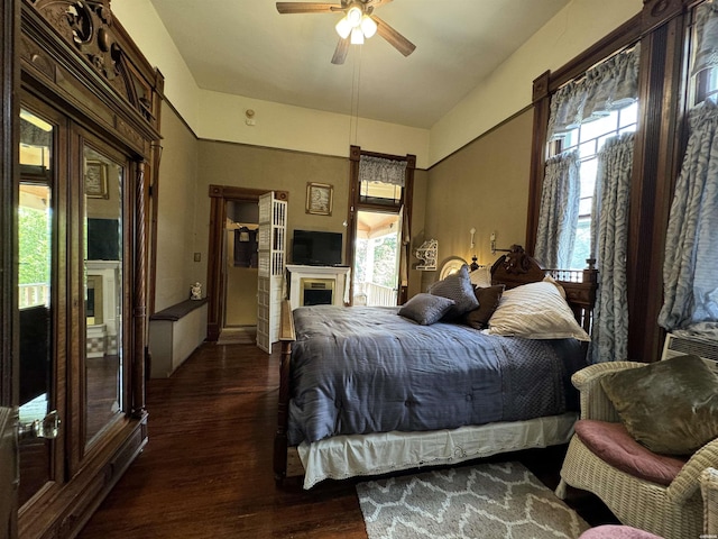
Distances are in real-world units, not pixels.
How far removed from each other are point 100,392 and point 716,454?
8.58ft

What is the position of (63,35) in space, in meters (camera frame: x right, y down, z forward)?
(-1.02, -0.81, 1.00)

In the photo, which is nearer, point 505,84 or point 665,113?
point 665,113

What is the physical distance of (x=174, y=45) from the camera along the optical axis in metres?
3.11

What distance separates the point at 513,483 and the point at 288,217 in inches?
154

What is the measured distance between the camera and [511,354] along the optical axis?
1.76 m

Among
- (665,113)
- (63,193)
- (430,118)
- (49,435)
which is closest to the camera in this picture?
(49,435)

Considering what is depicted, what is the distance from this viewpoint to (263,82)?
3.73m

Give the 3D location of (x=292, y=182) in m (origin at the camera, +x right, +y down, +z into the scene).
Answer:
(-1.01, -1.31, 4.38)

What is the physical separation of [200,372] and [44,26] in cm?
288

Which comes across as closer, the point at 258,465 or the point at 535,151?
the point at 258,465

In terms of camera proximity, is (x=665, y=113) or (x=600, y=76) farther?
(x=600, y=76)

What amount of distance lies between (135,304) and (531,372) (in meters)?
2.37

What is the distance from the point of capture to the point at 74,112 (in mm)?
1150

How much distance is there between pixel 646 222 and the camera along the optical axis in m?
1.85

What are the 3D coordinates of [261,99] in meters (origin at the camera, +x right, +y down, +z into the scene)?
(-1.38, -2.42, 4.15)

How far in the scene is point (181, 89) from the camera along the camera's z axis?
339 centimetres

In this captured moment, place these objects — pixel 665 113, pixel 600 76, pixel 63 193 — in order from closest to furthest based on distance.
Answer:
pixel 63 193
pixel 665 113
pixel 600 76

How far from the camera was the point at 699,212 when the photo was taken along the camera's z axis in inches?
61.6

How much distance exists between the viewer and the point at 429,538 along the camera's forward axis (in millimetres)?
1300

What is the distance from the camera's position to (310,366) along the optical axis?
1.49 meters

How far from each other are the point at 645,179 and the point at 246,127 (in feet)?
14.4

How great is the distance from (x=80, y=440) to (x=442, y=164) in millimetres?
4624
